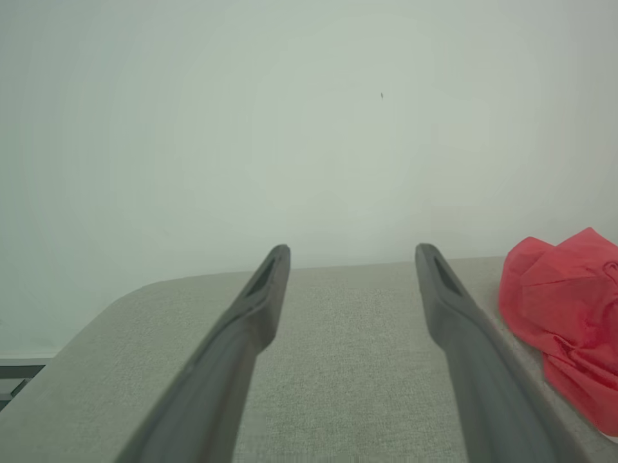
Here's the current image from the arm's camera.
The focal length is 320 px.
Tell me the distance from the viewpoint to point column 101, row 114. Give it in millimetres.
The depth is 564 mm.
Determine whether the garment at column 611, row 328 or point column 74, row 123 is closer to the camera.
The garment at column 611, row 328 is nearer the lens.
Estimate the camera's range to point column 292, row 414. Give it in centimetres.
24 cm or so.
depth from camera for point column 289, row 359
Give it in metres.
The camera is 0.30 m from point column 289, row 359.
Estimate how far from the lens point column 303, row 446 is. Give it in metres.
0.22 m, roughly.
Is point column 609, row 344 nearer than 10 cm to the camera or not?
no
